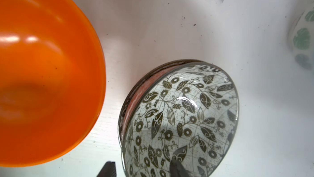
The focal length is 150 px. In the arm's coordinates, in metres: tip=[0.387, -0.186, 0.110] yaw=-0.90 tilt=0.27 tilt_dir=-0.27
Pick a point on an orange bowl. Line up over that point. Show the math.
Orange bowl: at (12, 60)
Spot straight below the gripper: (126, 100)
Error right in the picture ≈ -0.095 m
Error up in the picture ≈ 0.055 m
Picture right, in the arm's axes = (cos(yaw), sin(yaw)) = (cos(-0.90), sin(-0.90)) = (0.622, -0.783)
Picture up, in the arm's axes = (-sin(yaw), cos(yaw)) = (0.783, 0.622)
Move = error right × picture right + error up × picture up = -0.095 × (0.622, -0.783) + 0.055 × (0.783, 0.622) = (-0.016, 0.109) m
Target = tip + move = (0.387, -0.186) + (-0.016, 0.109) = (0.371, -0.077) m
Distance to move = √((-0.016)² + 0.109²) = 0.110 m
Already lined up (within 0.02 m)? 0.110 ≥ 0.02, so no
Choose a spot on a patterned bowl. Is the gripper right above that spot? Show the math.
Patterned bowl: at (182, 117)
Spot straight below the gripper: (126, 100)
Error right in the picture ≈ 0.061 m
Error up in the picture ≈ -0.013 m
Picture right, in the arm's axes = (cos(yaw), sin(yaw)) = (cos(-0.90), sin(-0.90)) = (0.622, -0.783)
Picture up, in the arm's axes = (-sin(yaw), cos(yaw)) = (0.783, 0.622)
Move = error right × picture right + error up × picture up = 0.061 × (0.622, -0.783) + (-0.013) × (0.783, 0.622) = (0.028, -0.056) m
Target = tip + move = (0.387, -0.186) + (0.028, -0.056) = (0.415, -0.242) m
Distance to move = √(0.028² + (-0.056)²) = 0.063 m
Lined up (within 0.02 m)? 0.063 ≥ 0.02, so no
